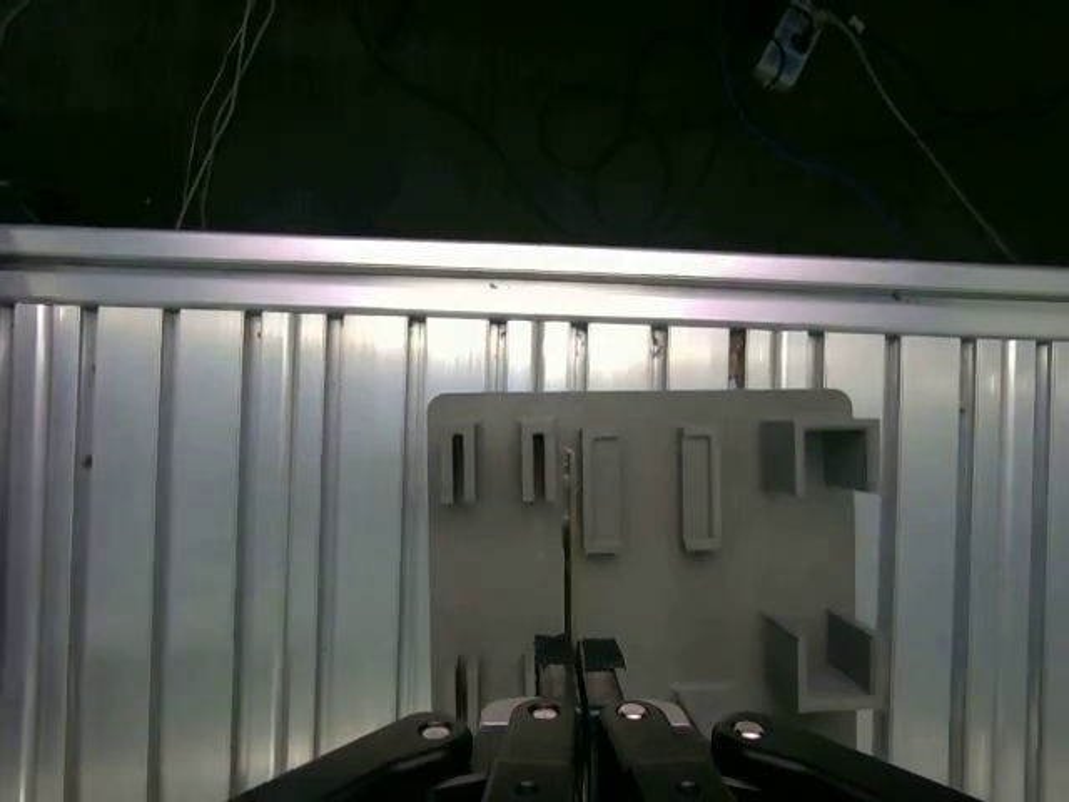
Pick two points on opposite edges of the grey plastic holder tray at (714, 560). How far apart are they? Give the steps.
True size ≈ 20.7 cm
Edge pixels: (431, 569), (853, 564)
Size in pixels = √((853 - 431)² + (569 - 564)²) = 422 px
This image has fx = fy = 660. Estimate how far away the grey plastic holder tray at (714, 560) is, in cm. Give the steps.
Depth = focal length · true size / size in pixels = 660 · 20.7 / 422 = 32.4 cm
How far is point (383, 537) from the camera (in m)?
0.323
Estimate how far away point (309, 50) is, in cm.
115.2
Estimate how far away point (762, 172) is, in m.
1.174
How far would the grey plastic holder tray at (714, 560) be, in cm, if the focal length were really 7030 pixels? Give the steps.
Depth = focal length · true size / size in pixels = 7030 · 20.7 / 422 = 344.8 cm
